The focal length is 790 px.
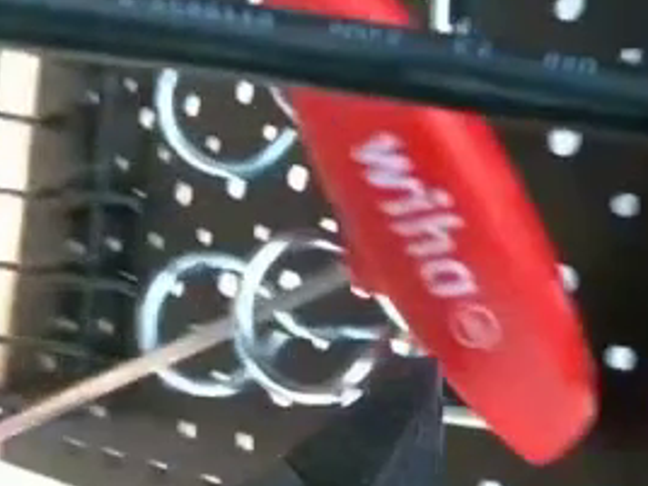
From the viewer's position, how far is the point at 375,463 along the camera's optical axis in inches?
2.82

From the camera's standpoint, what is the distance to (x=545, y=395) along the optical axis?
105mm

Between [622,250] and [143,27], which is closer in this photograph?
[143,27]

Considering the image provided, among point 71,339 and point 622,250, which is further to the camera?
point 71,339

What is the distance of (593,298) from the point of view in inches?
4.78

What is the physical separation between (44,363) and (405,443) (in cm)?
24.8

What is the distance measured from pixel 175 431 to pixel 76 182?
0.100 m

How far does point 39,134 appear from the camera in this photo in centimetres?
31.4

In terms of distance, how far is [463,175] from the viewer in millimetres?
102

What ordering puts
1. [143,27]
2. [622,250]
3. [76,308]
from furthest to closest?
1. [76,308]
2. [622,250]
3. [143,27]

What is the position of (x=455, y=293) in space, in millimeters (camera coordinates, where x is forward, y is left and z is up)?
(106, -18, -7)

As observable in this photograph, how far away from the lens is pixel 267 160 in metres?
0.206

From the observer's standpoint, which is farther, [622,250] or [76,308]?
[76,308]

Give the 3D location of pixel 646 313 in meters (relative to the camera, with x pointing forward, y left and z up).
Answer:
(0.114, -0.050, -0.011)

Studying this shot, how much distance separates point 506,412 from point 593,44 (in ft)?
0.211

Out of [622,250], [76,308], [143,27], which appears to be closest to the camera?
[143,27]

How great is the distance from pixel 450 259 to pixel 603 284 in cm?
3.2

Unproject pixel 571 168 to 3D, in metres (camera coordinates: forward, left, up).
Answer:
(0.125, -0.041, 0.013)

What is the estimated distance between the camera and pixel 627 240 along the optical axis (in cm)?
11.7

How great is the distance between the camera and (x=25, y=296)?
0.314m

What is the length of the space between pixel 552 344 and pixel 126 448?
0.176 metres

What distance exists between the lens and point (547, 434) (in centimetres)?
10.7

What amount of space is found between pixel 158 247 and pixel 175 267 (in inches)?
0.43
